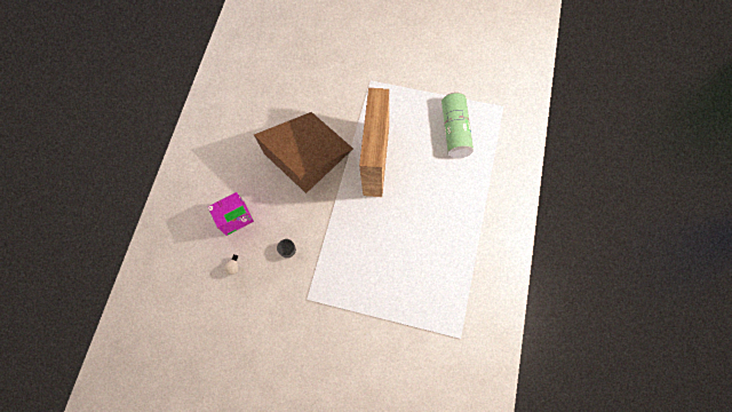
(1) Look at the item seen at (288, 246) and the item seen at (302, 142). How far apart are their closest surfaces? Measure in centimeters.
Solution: About 11 centimeters
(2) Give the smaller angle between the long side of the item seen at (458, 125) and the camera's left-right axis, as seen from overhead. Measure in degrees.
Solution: About 87 degrees
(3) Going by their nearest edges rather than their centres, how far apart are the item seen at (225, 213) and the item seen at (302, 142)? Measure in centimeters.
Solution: About 10 centimeters
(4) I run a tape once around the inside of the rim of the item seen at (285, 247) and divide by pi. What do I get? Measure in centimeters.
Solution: About 3 centimeters
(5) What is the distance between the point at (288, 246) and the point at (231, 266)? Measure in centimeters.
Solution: About 12 centimeters
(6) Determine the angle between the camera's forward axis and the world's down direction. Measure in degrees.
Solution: About 20 degrees
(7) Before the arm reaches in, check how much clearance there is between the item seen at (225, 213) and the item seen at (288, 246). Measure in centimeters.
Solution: About 8 centimeters
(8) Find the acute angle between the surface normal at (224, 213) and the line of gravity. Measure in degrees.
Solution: About 0 degrees
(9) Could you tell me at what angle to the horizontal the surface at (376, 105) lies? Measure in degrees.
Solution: About 0 degrees
